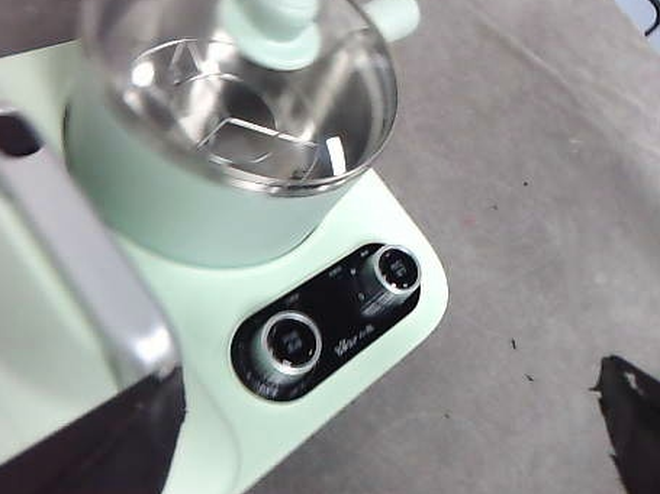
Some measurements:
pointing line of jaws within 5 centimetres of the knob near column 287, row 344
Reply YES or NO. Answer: NO
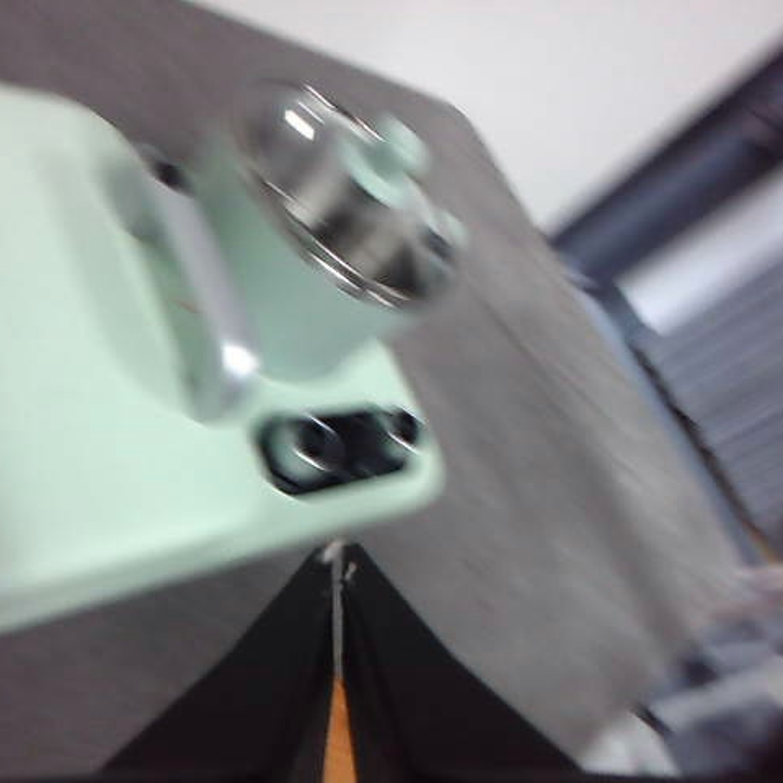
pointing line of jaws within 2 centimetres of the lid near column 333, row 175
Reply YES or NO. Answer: NO
